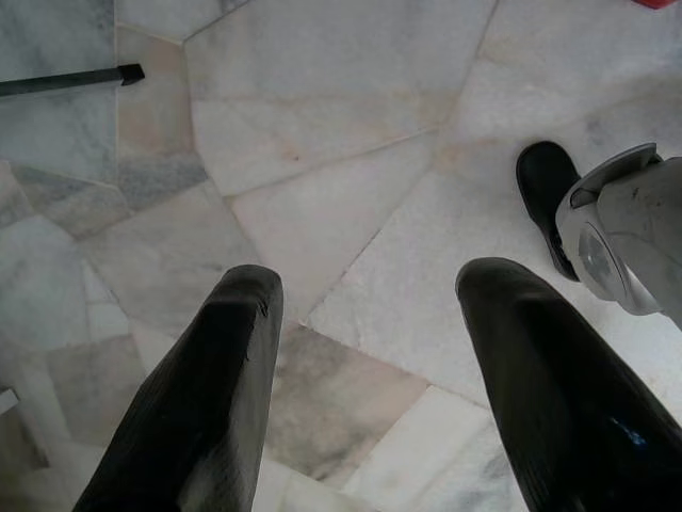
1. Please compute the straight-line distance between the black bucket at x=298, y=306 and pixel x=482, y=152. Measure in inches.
Not in this picture.
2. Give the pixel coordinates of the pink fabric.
Not in the image.
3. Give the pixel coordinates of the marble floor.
x=321, y=140
